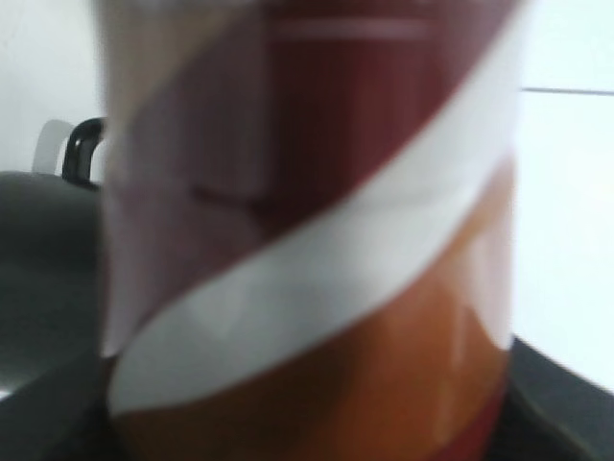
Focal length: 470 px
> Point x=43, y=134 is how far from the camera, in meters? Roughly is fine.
Maybe 0.22 meters.
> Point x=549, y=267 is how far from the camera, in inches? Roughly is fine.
About 14 inches.
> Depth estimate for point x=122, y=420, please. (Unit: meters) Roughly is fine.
0.07 meters or so.
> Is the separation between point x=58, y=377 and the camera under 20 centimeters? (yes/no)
yes
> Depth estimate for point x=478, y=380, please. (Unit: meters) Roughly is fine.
About 0.08 meters from the camera.
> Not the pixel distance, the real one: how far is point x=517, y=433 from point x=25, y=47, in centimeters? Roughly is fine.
Straight line: 23 centimeters.
